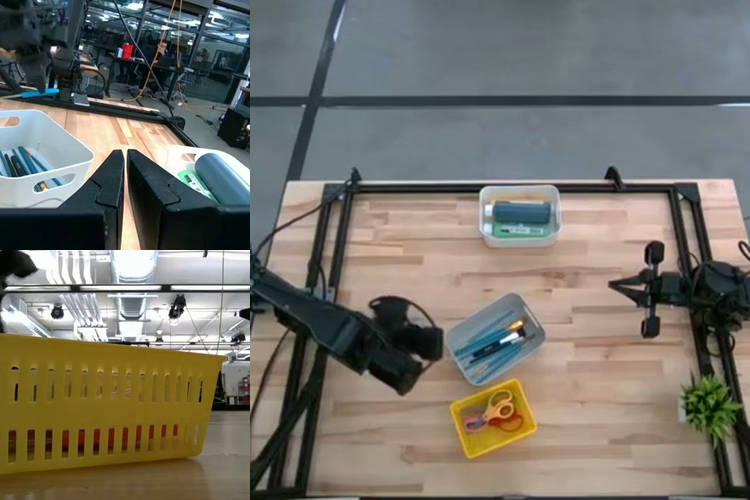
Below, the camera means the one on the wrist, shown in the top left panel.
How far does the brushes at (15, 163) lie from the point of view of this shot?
about 0.37m

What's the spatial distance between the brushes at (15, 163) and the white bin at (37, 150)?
about 0.06m

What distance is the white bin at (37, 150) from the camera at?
about 0.43m

